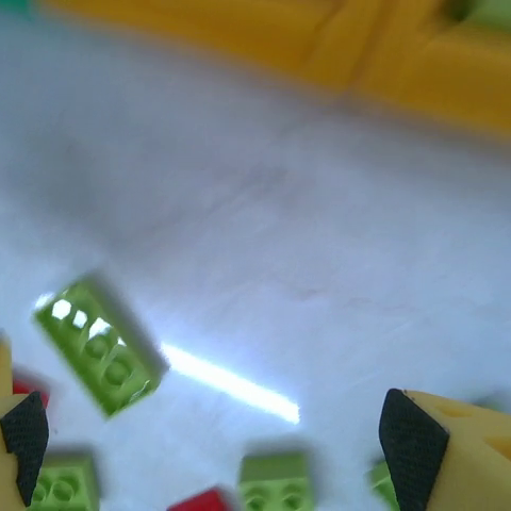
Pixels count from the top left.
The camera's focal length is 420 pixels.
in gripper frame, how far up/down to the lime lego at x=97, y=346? 5.4 cm down
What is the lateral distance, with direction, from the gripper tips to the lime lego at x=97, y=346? 5.4 cm to the left
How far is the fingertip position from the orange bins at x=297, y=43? 11.7 cm
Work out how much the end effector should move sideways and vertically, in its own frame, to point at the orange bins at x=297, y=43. 2.8 cm to the right and 7.5 cm up
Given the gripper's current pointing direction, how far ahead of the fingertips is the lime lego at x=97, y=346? 9.2 cm
